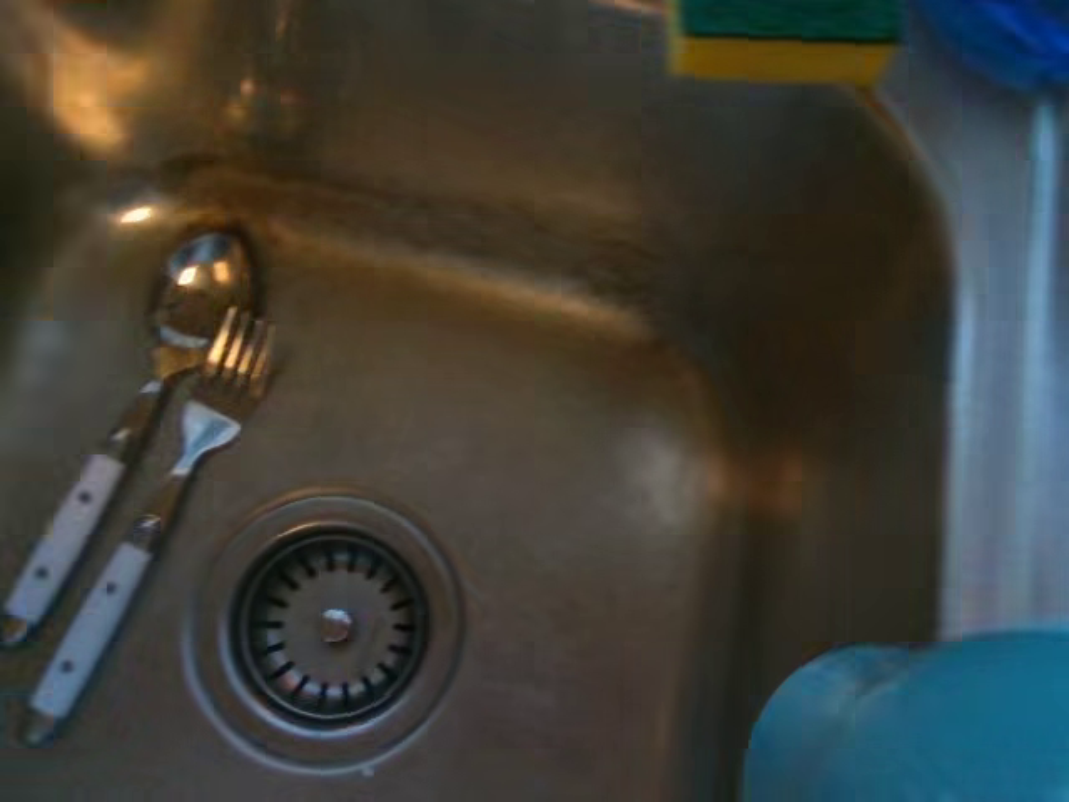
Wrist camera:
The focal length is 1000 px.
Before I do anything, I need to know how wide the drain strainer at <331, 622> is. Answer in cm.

8.1cm

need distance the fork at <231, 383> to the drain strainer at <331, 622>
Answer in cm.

11.7cm

